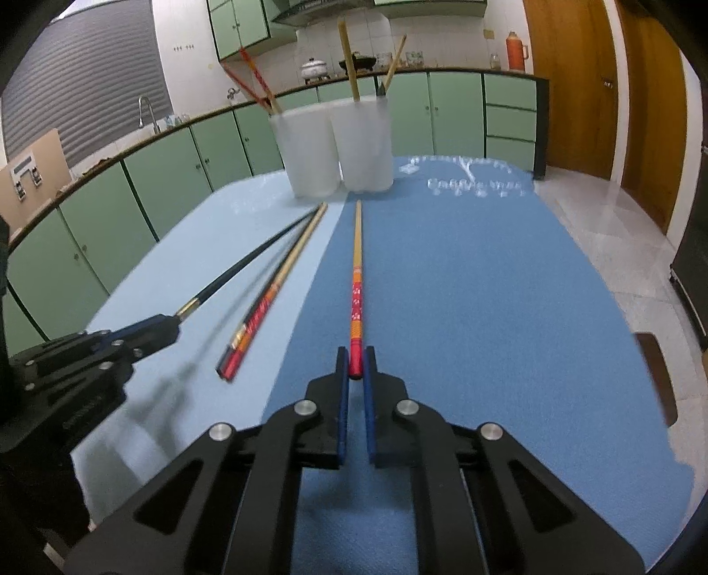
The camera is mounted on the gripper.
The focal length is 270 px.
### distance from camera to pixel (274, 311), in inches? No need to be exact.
About 8 in

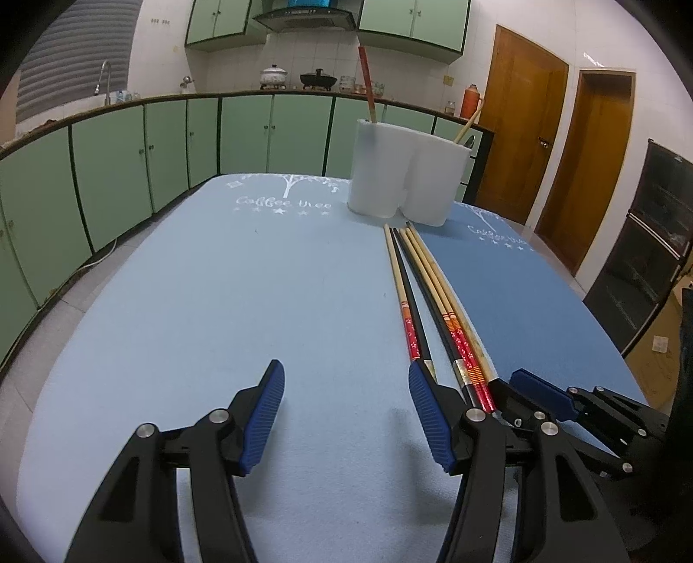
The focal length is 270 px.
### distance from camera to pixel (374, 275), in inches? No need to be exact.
About 9 in

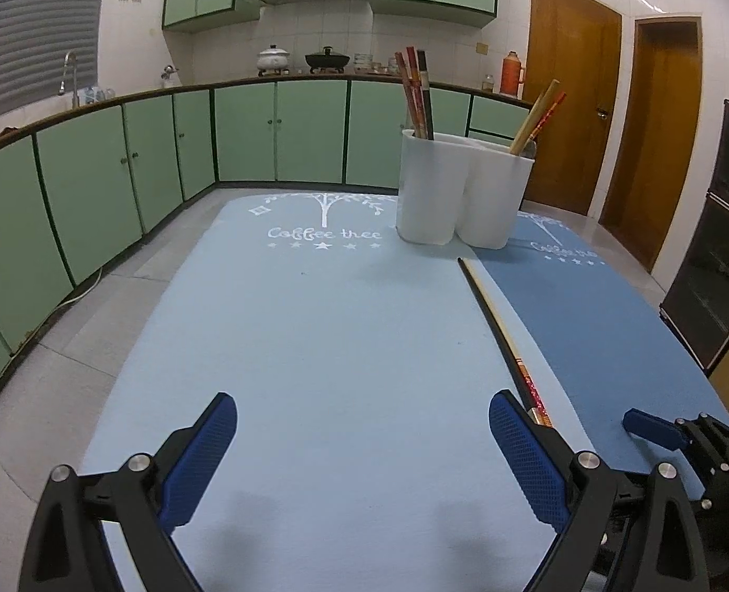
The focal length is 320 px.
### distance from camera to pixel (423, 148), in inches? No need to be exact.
About 12 in

